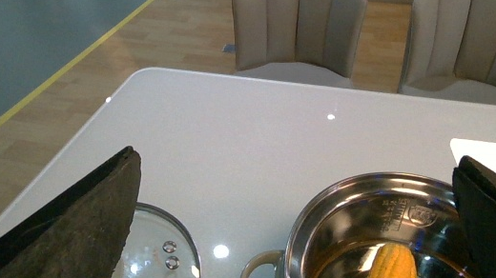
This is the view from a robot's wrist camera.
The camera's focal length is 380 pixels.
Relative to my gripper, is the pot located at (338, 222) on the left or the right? right
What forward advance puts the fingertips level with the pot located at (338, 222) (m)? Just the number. 0.178
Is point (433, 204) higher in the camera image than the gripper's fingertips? no
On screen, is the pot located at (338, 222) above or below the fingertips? below
